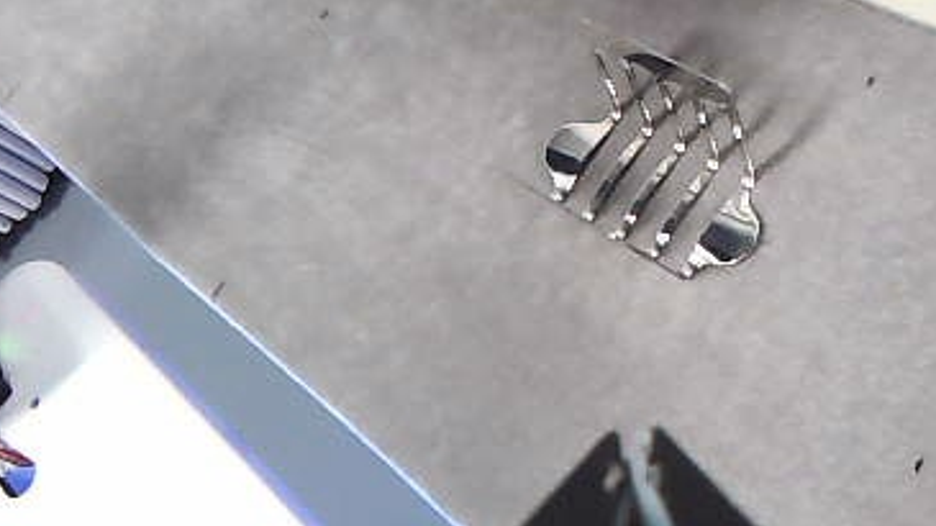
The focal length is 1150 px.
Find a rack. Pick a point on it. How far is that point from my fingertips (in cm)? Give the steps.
Where the fingertips would meet: at (645, 514), depth ≈ 12.3 cm
Rack: at (662, 162), depth ≈ 51.0 cm
Ahead = object depth - fingertip depth = 51.0 - 12.3 = 38.7 cm
Right of the fingertips ≈ 1.1 cm
Down from the fingertips ≈ -6.2 cm
Distance = sqrt(ahead^2 + right^2 + down^2) = sqrt(38.7^2 + 1.1^2 + (-6.2)^2) = 39.2 cm
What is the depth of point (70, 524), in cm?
54.5
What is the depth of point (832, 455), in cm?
43.7
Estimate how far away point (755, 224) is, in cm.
48.3
